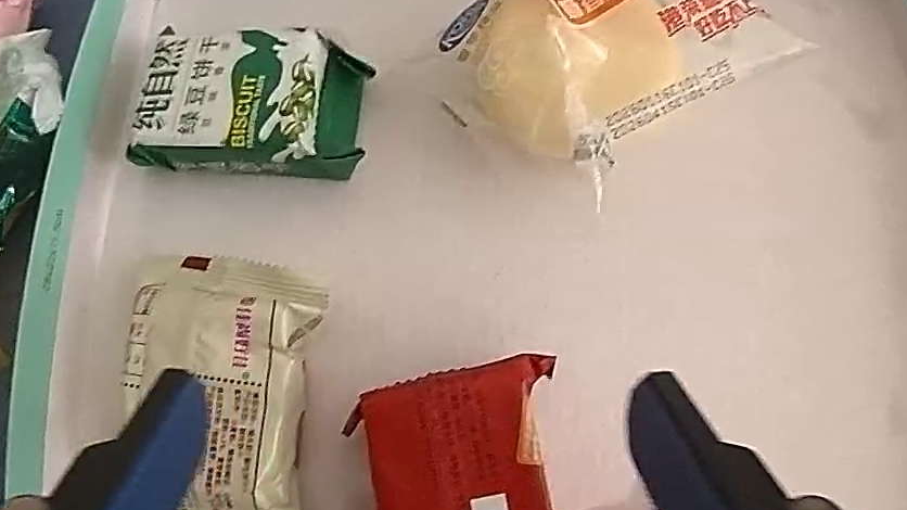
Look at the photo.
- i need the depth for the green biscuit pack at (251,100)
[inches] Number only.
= 7.4
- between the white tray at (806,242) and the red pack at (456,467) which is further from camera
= white tray
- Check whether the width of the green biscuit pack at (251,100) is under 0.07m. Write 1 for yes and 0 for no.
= 1
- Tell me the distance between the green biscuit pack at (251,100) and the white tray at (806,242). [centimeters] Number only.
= 17.0
